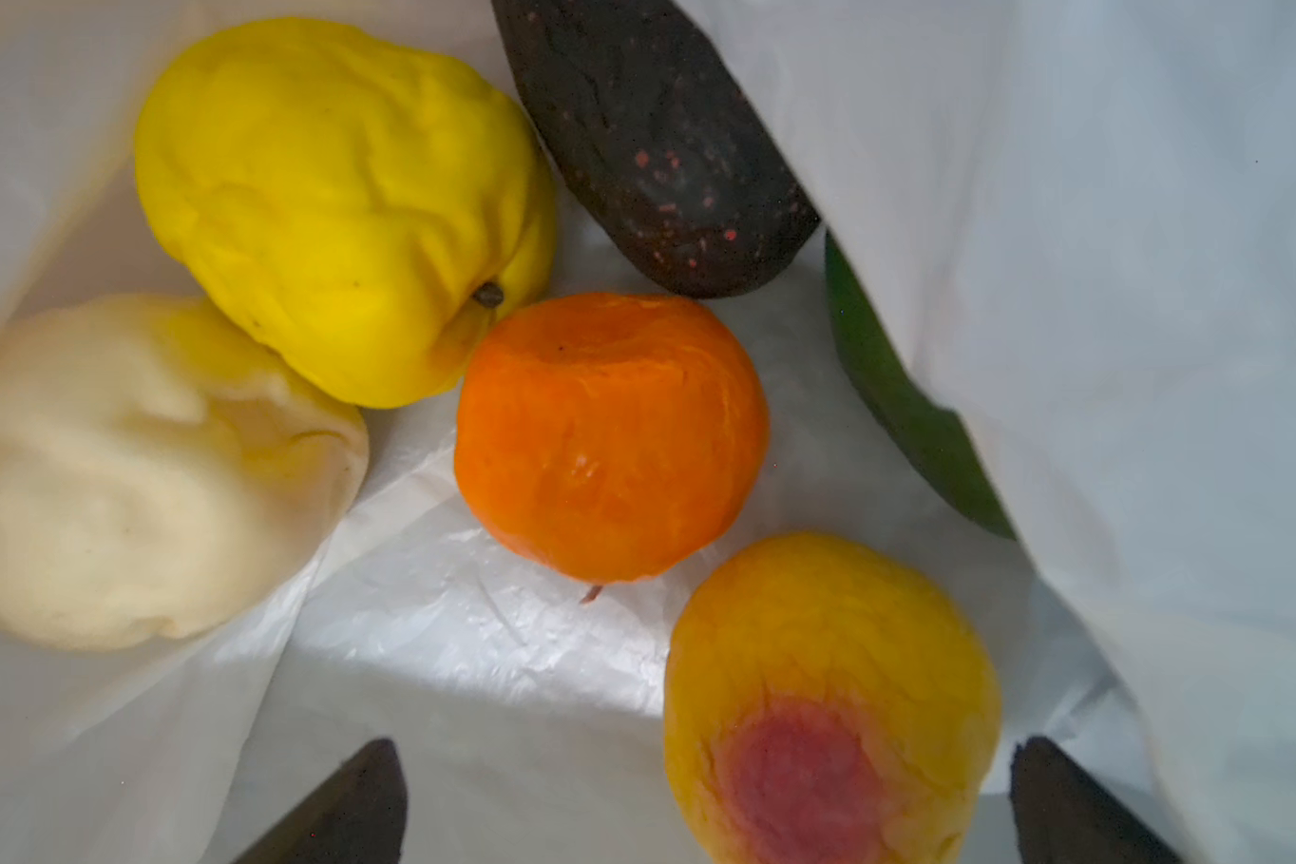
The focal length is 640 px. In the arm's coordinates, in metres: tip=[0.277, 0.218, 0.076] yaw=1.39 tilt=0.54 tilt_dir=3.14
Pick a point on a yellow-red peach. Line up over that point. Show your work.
Yellow-red peach: at (833, 732)
Spot straight below the gripper: (720, 739)
Offset right in the image ≈ 0.018 m
Offset up in the image ≈ 0.003 m
Image right, in the arm's axes = (cos(yaw), sin(yaw)) = (cos(1.39), sin(1.39)) = (0.180, 0.984)
Image up, in the arm's axes = (-sin(yaw), cos(yaw)) = (-0.984, 0.180)
Move = offset right * image right + offset up * image up = 0.018 * (0.180, 0.984) + 0.003 * (-0.984, 0.180) = (0.000, 0.018) m
Target = tip + move = (0.277, 0.218) + (0.000, 0.018) = (0.277, 0.236) m
Distance to move = sqrt(0.000^2 + 0.018^2) = 0.018 m
Lined up already (within 0.02 m)? 0.018 < 0.02, so yes
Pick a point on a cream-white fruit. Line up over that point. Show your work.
Cream-white fruit: at (131, 475)
Spot straight below the gripper: (720, 739)
Offset right in the image ≈ -0.109 m
Offset up in the image ≈ 0.040 m
Image right, in the arm's axes = (cos(yaw), sin(yaw)) = (cos(1.39), sin(1.39)) = (0.180, 0.984)
Image up, in the arm's axes = (-sin(yaw), cos(yaw)) = (-0.984, 0.180)
Move = offset right * image right + offset up * image up = -0.109 * (0.180, 0.984) + 0.040 * (-0.984, 0.180) = (-0.059, -0.100) m
Target = tip + move = (0.277, 0.218) + (-0.059, -0.100) = (0.218, 0.118) m
Distance to move = sqrt((-0.059)^2 + (-0.100)^2) = 0.116 m
Lined up already (within 0.02 m)? 0.116 >= 0.02, so no
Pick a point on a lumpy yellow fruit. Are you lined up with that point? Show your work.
Lumpy yellow fruit: at (337, 208)
Spot straight below the gripper: (720, 739)
Offset right in the image ≈ -0.066 m
Offset up in the image ≈ 0.083 m
Image right, in the arm's axes = (cos(yaw), sin(yaw)) = (cos(1.39), sin(1.39)) = (0.180, 0.984)
Image up, in the arm's axes = (-sin(yaw), cos(yaw)) = (-0.984, 0.180)
Move = offset right * image right + offset up * image up = -0.066 * (0.180, 0.984) + 0.083 * (-0.984, 0.180) = (-0.094, -0.050) m
Target = tip + move = (0.277, 0.218) + (-0.094, -0.050) = (0.183, 0.168) m
Distance to move = sqrt((-0.094)^2 + (-0.050)^2) = 0.106 m
Lined up (within 0.02 m)? 0.106 >= 0.02, so no
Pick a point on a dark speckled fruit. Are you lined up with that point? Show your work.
Dark speckled fruit: at (644, 101)
Spot straight below the gripper: (720, 739)
Offset right in the image ≈ -0.015 m
Offset up in the image ≈ 0.103 m
Image right, in the arm's axes = (cos(yaw), sin(yaw)) = (cos(1.39), sin(1.39)) = (0.180, 0.984)
Image up, in the arm's axes = (-sin(yaw), cos(yaw)) = (-0.984, 0.180)
Move = offset right * image right + offset up * image up = -0.015 * (0.180, 0.984) + 0.103 * (-0.984, 0.180) = (-0.104, 0.004) m
Target = tip + move = (0.277, 0.218) + (-0.104, 0.004) = (0.173, 0.222) m
Distance to move = sqrt((-0.104)^2 + 0.004^2) = 0.104 m
Lined up (within 0.02 m)? 0.104 >= 0.02, so no
